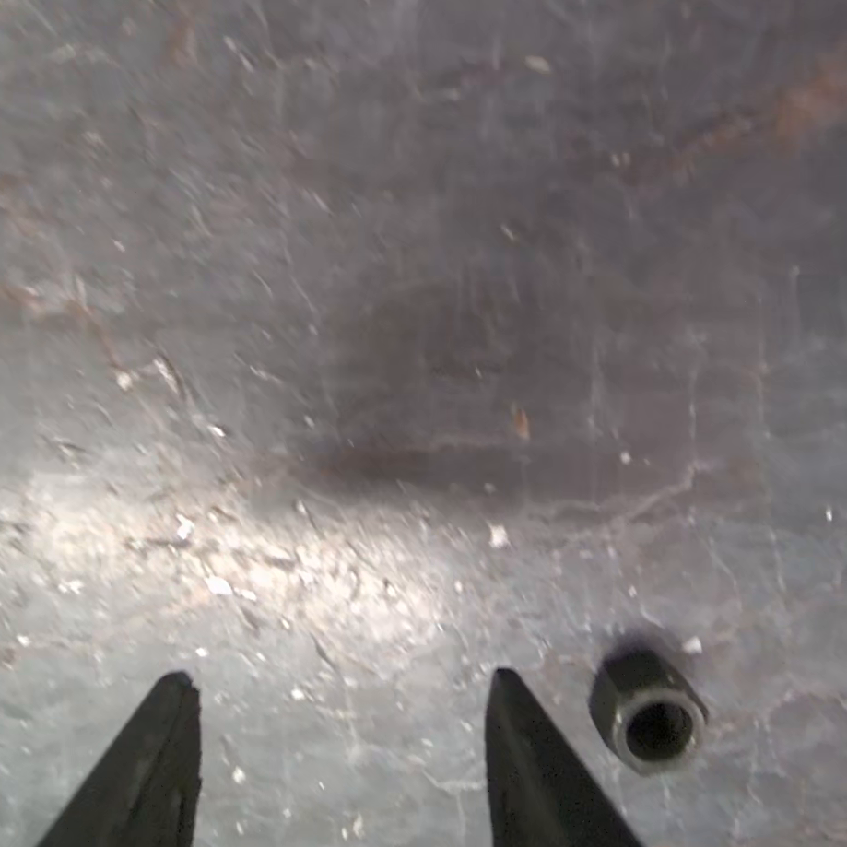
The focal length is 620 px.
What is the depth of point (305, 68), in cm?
12.1
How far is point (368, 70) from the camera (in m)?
0.121
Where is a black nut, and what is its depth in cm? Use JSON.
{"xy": [649, 715], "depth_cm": 14.0}
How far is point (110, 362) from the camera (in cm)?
13.2
